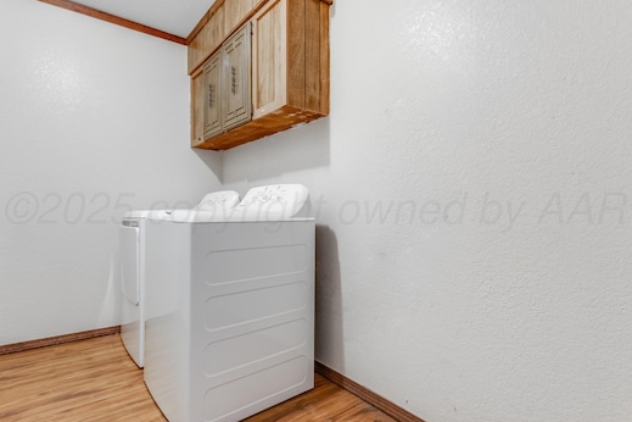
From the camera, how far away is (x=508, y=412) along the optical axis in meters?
1.11

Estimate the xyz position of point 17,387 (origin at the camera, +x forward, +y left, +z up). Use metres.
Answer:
(1.70, 1.55, -0.91)

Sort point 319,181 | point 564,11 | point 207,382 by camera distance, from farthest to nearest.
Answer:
1. point 319,181
2. point 207,382
3. point 564,11

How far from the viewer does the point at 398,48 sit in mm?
1468

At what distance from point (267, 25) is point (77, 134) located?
5.34 feet

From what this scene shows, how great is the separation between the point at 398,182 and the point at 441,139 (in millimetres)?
262

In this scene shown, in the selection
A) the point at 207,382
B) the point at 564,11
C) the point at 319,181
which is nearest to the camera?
the point at 564,11

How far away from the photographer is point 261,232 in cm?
146

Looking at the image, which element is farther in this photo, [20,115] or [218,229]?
[20,115]

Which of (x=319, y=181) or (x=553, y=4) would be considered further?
(x=319, y=181)

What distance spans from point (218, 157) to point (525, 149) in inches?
100

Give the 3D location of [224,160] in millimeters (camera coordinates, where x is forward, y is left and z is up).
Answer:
(3047, 847, 469)

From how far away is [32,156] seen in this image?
2.22 m

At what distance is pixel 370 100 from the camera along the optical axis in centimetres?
160

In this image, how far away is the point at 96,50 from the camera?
2.42 m

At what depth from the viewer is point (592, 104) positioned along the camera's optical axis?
941 millimetres

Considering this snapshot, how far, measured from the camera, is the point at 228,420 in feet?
4.51

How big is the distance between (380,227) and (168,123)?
6.93ft

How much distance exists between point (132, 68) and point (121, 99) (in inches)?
10.4

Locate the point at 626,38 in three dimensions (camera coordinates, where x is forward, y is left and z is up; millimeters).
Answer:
(886, -837, 464)

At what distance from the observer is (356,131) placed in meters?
1.68

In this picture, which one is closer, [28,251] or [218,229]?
[218,229]

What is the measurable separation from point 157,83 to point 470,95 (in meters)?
2.47
